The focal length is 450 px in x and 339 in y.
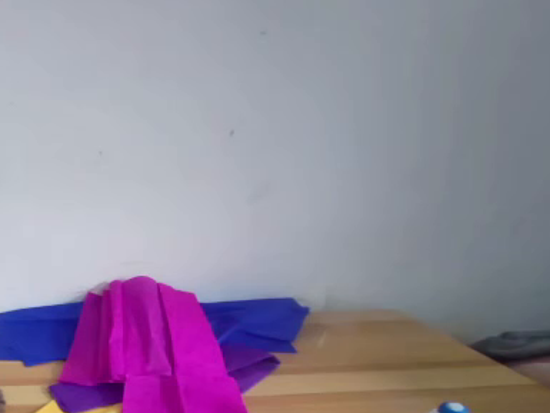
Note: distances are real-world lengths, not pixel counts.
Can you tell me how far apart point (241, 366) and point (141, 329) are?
0.148 meters

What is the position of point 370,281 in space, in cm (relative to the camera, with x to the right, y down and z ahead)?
(15.4, 17.3, 90.0)

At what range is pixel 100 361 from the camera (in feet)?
1.708

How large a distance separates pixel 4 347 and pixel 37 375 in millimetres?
101

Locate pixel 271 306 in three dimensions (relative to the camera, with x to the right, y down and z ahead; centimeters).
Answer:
(0.7, 20.0, 74.6)

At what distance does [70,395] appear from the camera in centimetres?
45.8

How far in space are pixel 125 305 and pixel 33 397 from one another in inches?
9.21

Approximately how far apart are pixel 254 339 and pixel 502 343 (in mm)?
385

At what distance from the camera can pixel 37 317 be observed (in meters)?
0.618

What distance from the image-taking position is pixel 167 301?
26.33 inches

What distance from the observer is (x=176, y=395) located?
1.586ft

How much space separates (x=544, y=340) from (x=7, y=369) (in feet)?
2.584

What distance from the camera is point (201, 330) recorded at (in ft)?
2.065

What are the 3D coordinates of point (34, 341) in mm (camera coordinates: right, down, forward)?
(-317, 249, 565)

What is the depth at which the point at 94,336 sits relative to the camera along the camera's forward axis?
57.6 cm

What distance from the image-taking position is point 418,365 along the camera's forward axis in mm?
736

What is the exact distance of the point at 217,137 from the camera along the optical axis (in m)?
0.712
